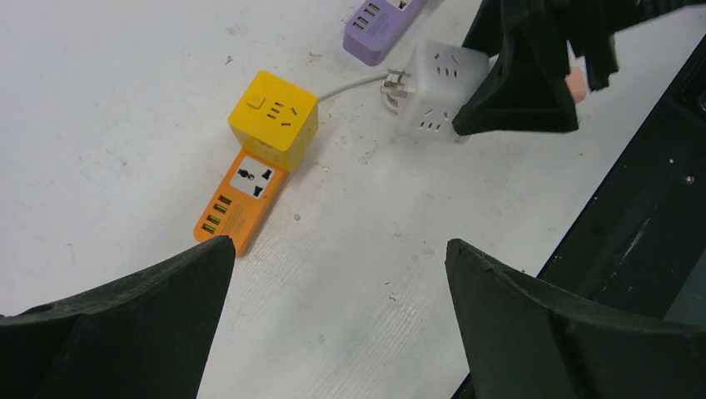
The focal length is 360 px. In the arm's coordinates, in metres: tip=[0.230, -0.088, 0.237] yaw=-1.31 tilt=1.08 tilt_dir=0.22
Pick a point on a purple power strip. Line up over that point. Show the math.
Purple power strip: pixel (375, 27)
Where the gripper would land: (329, 263)
Gap right in the picture ≈ 0.044 m
Gap up in the picture ≈ 0.258 m
Picture right, in the arm's axes = (cos(yaw), sin(yaw)) = (cos(-1.31), sin(-1.31)) = (0.258, -0.966)
Picture up, in the arm's axes = (-sin(yaw), cos(yaw)) = (0.966, 0.258)
Move = gap right × picture right + gap up × picture up = 0.044 × (0.258, -0.966) + 0.258 × (0.966, 0.258) = (0.261, 0.024) m
New position = tip + move = (0.230, -0.088) + (0.261, 0.024) = (0.491, -0.064) m
Distance to move = √(0.261² + 0.024²) = 0.262 m
Lined up to begin with (within 0.02 m)? 0.262 ≥ 0.02, so no
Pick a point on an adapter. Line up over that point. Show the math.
Adapter: pixel (248, 190)
Where the gripper would land: (329, 263)
Gap right in the picture ≈ -0.081 m
Gap up in the picture ≈ 0.068 m
Picture right, in the arm's axes = (cos(yaw), sin(yaw)) = (cos(-1.31), sin(-1.31)) = (0.258, -0.966)
Picture up, in the arm's axes = (-sin(yaw), cos(yaw)) = (0.966, 0.258)
Move = gap right × picture right + gap up × picture up = -0.081 × (0.258, -0.966) + 0.068 × (0.966, 0.258) = (0.045, 0.096) m
New position = tip + move = (0.230, -0.088) + (0.045, 0.096) = (0.275, 0.008) m
Distance to move = √(0.045² + 0.096²) = 0.106 m
Lined up to begin with (within 0.02 m)? 0.106 ≥ 0.02, so no
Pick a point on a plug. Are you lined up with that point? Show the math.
Plug: pixel (273, 120)
Where the gripper would land: (329, 263)
Gap right in the picture ≈ -0.052 m
Gap up in the picture ≈ 0.116 m
Picture right, in the arm's axes = (cos(yaw), sin(yaw)) = (cos(-1.31), sin(-1.31)) = (0.258, -0.966)
Picture up, in the arm's axes = (-sin(yaw), cos(yaw)) = (0.966, 0.258)
Move = gap right × picture right + gap up × picture up = -0.052 × (0.258, -0.966) + 0.116 × (0.966, 0.258) = (0.099, 0.080) m
New position = tip + move = (0.230, -0.088) + (0.099, 0.080) = (0.329, -0.008) m
Distance to move = √(0.099² + 0.080²) = 0.127 m
Lined up (within 0.02 m)? 0.127 ≥ 0.02, so no
